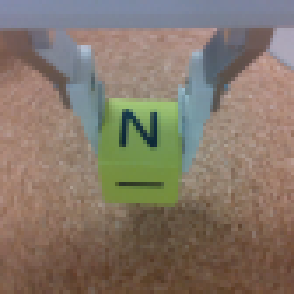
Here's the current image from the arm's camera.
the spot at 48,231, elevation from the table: 0.0 cm
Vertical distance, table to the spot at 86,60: 9.9 cm
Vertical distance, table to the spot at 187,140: 6.1 cm
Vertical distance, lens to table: 19.2 cm
